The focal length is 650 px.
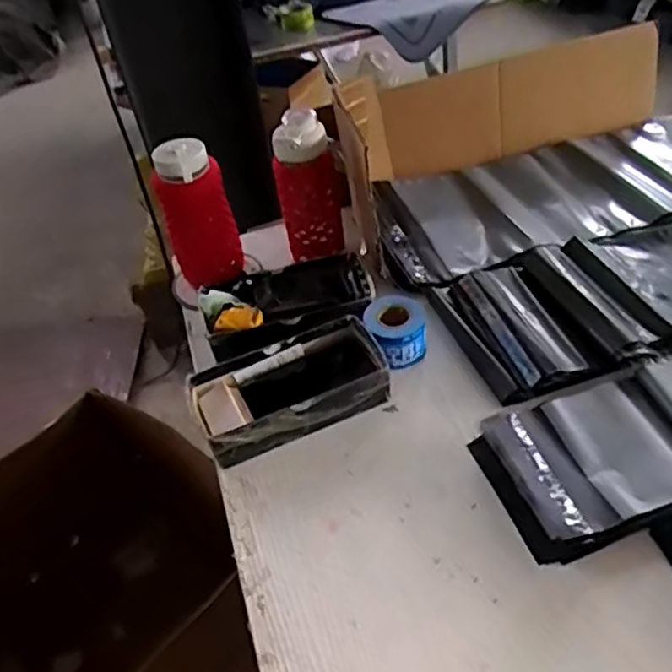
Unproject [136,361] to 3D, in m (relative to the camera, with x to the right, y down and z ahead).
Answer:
(-0.650, 0.084, 2.109)

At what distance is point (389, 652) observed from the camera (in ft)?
1.893

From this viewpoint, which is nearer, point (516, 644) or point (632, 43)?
point (516, 644)

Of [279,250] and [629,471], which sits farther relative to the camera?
[279,250]

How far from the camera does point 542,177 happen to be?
3.546ft

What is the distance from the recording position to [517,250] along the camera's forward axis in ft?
3.098

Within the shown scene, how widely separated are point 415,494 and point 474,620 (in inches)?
5.48

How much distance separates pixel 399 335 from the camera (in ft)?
2.561

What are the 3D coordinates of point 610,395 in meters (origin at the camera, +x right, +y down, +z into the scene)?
(0.305, 0.066, 0.719)

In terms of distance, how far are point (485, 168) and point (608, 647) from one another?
0.798 metres

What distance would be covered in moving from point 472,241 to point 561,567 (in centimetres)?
49.1

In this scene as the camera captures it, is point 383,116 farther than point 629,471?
Yes

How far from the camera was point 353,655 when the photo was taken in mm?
577

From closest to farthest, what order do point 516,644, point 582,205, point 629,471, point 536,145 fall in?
point 516,644
point 629,471
point 582,205
point 536,145

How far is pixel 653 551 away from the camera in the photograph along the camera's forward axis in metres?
0.609

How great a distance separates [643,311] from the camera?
2.561 feet

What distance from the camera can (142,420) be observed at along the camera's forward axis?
1283 mm

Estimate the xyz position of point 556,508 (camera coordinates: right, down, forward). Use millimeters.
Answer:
(205, 160, 602)

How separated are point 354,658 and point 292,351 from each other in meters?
0.351

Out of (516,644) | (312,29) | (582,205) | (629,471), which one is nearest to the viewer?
(516,644)

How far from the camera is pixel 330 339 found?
811 millimetres

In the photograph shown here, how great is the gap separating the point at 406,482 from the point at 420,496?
22mm

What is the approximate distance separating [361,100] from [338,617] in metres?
0.735
